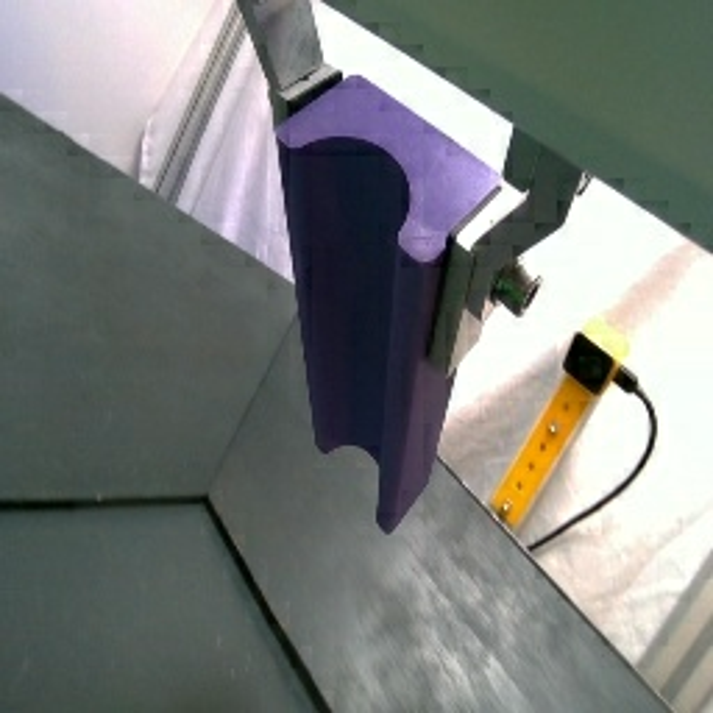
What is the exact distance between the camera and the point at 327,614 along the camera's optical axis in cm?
36.0

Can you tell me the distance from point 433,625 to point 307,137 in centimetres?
32.3

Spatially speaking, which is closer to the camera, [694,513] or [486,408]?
[694,513]

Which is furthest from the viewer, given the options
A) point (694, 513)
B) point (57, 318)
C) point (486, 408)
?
point (486, 408)

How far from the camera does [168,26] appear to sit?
828 millimetres

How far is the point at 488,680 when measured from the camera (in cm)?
33.9

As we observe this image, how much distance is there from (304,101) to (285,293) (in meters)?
0.421

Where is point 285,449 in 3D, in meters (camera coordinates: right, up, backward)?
(-0.064, -0.069, -0.446)

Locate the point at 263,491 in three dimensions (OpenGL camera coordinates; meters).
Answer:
(-0.082, -0.095, -0.419)

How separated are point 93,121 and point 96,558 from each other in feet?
2.351

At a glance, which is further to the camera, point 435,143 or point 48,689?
point 48,689

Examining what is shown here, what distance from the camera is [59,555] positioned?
28.3 cm

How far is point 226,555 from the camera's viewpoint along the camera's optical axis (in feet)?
1.278

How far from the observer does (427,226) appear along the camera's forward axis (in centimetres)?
11.7

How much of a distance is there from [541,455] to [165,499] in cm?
37.2

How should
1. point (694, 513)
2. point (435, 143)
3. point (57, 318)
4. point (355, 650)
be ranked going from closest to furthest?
point (435, 143) → point (57, 318) → point (355, 650) → point (694, 513)

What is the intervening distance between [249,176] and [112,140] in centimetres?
27.8

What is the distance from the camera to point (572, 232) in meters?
0.530

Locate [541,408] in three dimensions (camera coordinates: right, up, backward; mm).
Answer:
(225, -43, -507)

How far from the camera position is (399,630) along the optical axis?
0.355 m

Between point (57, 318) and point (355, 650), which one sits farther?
point (355, 650)

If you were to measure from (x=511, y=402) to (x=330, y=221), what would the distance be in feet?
1.405

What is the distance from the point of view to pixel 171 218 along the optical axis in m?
0.409
